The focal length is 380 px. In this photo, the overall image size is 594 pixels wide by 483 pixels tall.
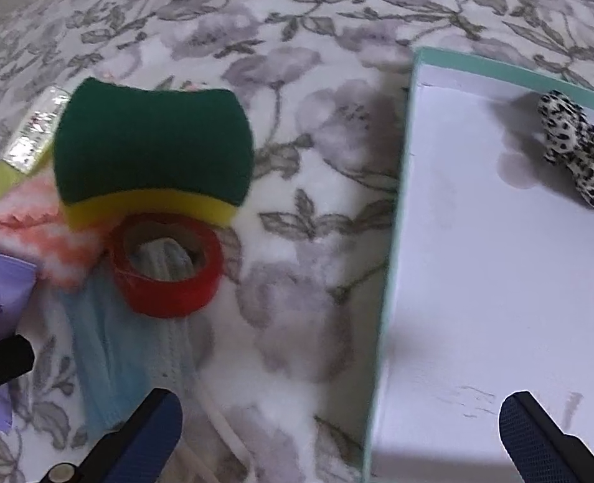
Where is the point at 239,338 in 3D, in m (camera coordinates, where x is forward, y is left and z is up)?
(0.170, 0.027, -0.044)

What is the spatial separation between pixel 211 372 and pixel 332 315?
0.062m

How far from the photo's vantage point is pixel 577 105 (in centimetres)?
17.3

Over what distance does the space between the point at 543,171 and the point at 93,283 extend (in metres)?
0.248

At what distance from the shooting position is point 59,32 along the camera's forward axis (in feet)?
1.163

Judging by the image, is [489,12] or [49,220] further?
[489,12]

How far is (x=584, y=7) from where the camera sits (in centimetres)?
27.3

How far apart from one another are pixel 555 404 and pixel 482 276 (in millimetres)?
72

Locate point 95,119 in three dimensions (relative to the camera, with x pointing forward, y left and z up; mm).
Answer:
(154, 94, 58)

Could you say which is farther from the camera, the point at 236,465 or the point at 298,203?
the point at 298,203

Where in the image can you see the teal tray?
(400,246)

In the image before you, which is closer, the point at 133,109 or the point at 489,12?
the point at 133,109

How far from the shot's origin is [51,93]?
0.160 metres

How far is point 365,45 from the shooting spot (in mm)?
250

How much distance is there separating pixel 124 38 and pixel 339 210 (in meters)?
0.286

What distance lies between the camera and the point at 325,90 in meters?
0.232

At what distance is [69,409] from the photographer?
16.4 centimetres

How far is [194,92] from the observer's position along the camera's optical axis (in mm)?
187
